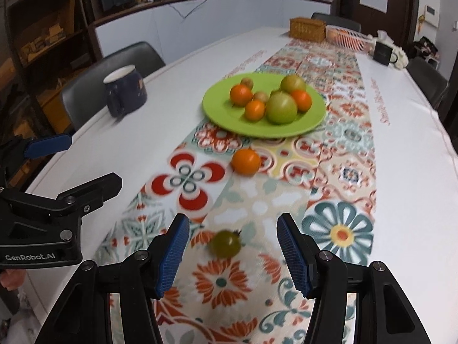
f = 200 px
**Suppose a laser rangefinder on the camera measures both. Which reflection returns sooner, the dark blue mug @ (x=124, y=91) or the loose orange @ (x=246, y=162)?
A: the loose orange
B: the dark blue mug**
A

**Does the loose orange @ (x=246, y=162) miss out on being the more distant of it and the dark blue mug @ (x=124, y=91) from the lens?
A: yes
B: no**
A

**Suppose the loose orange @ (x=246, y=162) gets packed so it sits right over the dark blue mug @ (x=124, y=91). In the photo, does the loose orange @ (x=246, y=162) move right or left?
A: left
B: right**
A

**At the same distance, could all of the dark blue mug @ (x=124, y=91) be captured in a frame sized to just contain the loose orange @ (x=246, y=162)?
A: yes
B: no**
B

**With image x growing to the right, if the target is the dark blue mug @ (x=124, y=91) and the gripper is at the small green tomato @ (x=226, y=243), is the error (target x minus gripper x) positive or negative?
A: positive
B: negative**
B

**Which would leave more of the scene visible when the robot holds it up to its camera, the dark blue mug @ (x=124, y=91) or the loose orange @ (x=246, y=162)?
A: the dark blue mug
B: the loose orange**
B

